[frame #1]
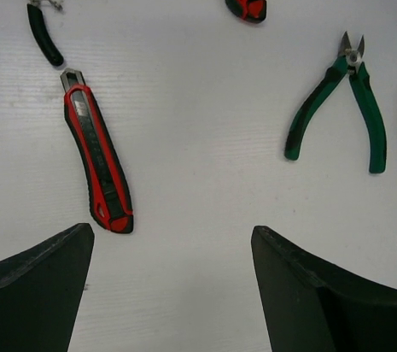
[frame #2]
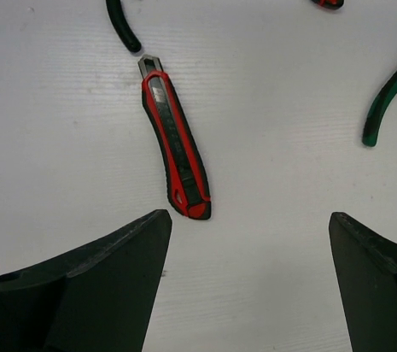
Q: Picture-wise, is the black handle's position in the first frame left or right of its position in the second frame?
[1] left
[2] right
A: [1]
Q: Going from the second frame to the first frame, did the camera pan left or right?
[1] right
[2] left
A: [1]
